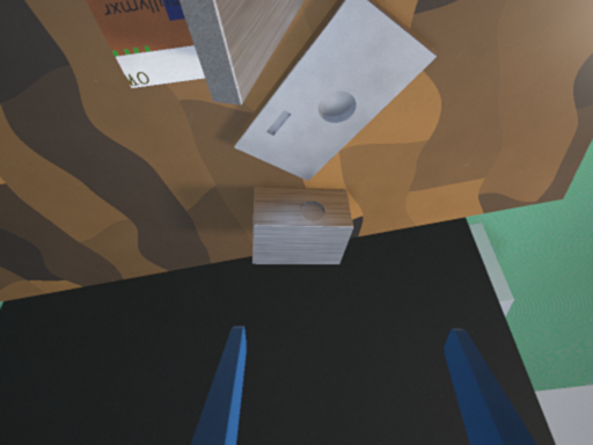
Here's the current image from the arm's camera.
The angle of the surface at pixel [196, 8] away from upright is 69 deg.
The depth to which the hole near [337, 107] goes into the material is 0.008 metres.
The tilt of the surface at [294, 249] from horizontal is 0 deg.
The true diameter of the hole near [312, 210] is 0.021 metres.
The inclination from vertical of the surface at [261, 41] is 21 deg.
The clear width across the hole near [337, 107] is 0.025 metres.
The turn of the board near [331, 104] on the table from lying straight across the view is 54 deg.
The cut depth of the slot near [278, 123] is 0.003 metres.
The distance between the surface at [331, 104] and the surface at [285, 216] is 0.095 metres.
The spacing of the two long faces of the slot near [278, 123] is 0.006 metres.
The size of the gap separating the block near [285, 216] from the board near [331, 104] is 0.018 metres.
